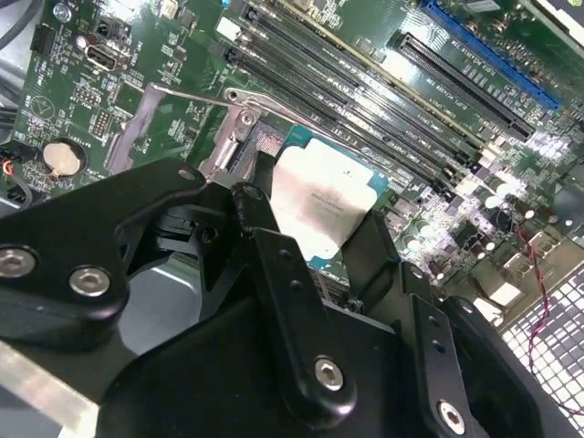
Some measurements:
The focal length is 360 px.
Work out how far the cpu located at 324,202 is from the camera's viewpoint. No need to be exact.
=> 6 in
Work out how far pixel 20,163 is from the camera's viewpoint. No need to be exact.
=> 8 in
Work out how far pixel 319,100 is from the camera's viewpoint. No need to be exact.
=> 8 in
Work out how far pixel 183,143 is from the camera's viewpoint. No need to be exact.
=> 8 in
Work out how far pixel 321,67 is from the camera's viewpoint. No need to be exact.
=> 7 in
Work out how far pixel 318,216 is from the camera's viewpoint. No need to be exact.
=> 6 in
